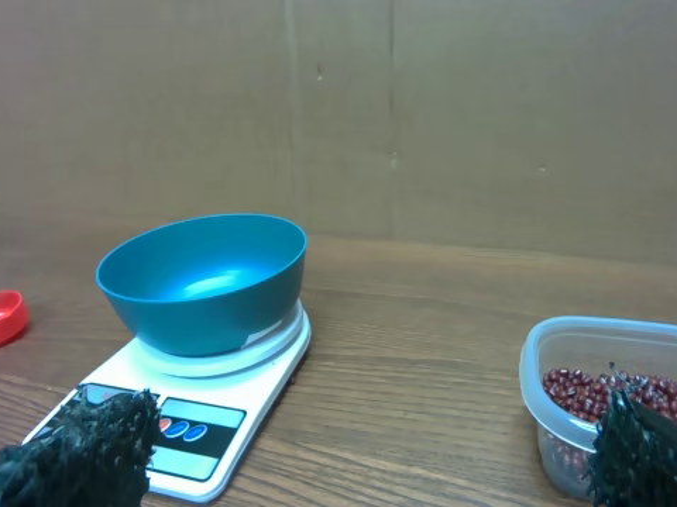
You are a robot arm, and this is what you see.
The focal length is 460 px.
**Planning a pinch grasp on the blue bowl located at (198, 280): how wide is it?**
13.8 centimeters

**Do you think the blue bowl located at (198, 280) or the white scale located at (220, 389) is closer to the camera?**
the white scale

